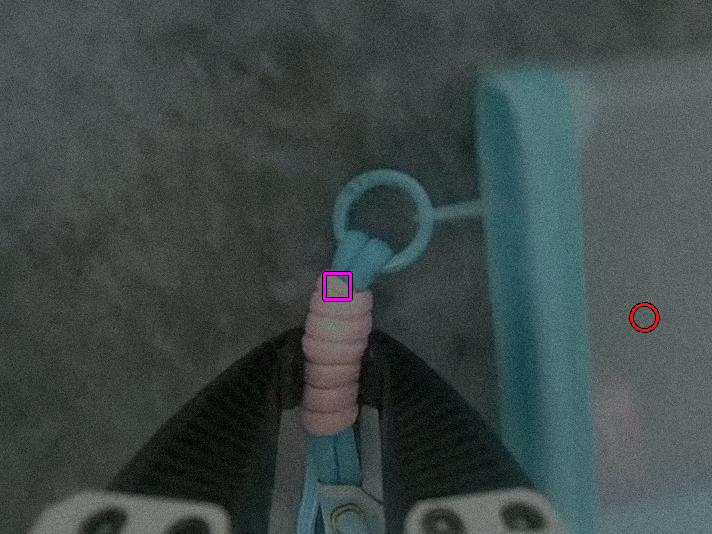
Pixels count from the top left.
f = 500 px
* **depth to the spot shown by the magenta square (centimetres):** 12
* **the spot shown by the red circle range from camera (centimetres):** 14
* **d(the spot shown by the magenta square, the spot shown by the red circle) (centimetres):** 9
